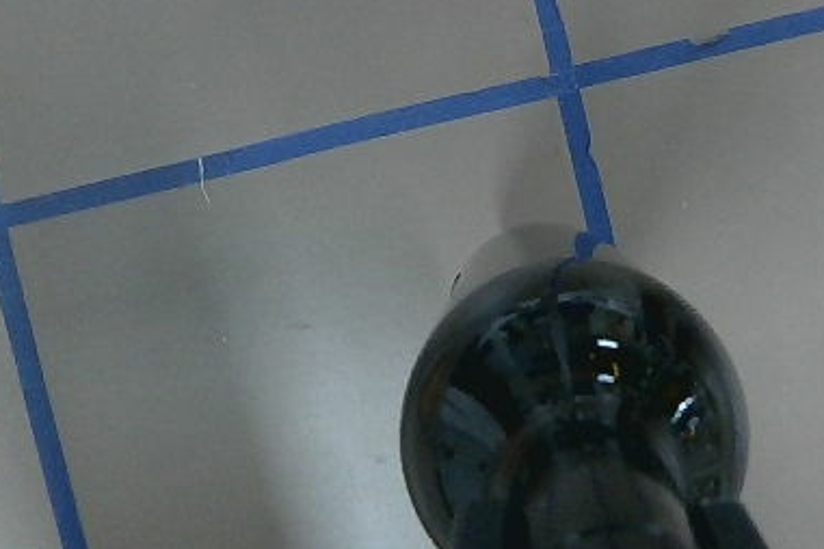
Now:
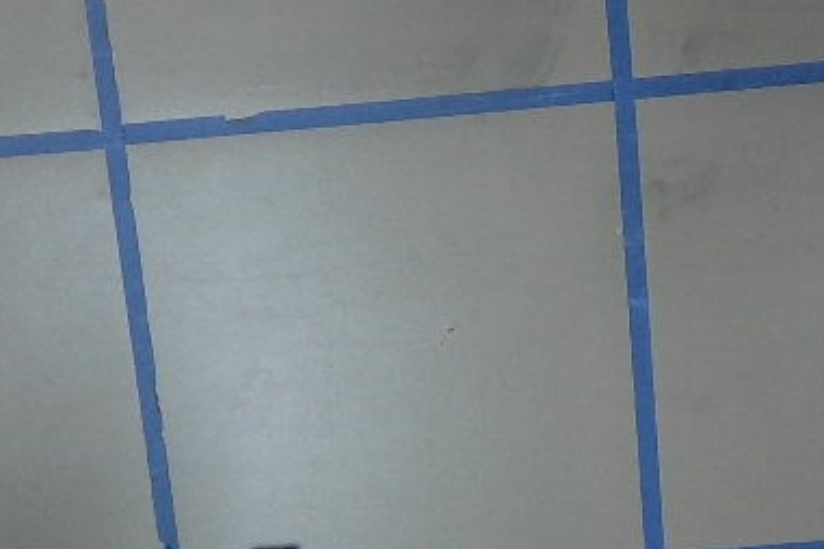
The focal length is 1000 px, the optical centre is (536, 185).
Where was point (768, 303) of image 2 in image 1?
out of view
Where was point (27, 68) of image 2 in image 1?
[460, 16]
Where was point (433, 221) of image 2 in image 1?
out of view
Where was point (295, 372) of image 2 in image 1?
[802, 327]
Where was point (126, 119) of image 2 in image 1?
[578, 60]
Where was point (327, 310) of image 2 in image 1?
out of view
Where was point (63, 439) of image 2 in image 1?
hidden
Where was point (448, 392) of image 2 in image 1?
out of view
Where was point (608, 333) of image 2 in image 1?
out of view
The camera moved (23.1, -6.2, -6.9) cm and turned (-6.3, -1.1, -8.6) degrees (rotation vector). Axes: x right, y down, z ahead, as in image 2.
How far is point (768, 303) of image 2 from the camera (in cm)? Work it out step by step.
In image 1: out of view, so can't triangulate
Depth ≈ 48.4 cm
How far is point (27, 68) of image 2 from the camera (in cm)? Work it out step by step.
In image 1: (460, 16)
Lens distortion: small
Without the rotation = (460, 16) rotated by (6.3, 1.1, 8.6) degrees = (513, -107)
Shift in x = 513 − 27 = 486 px
Pixels from centre = 513 − 536 = -23 px
Depth = (focal length × move right − pixels from centre × move ahead) / shift = (1000 × 23.1 − (-23) × (-6.9)) / 486 = (23100 − 158.7) / 486 = 22941.3 / 486 = 47.2 cm
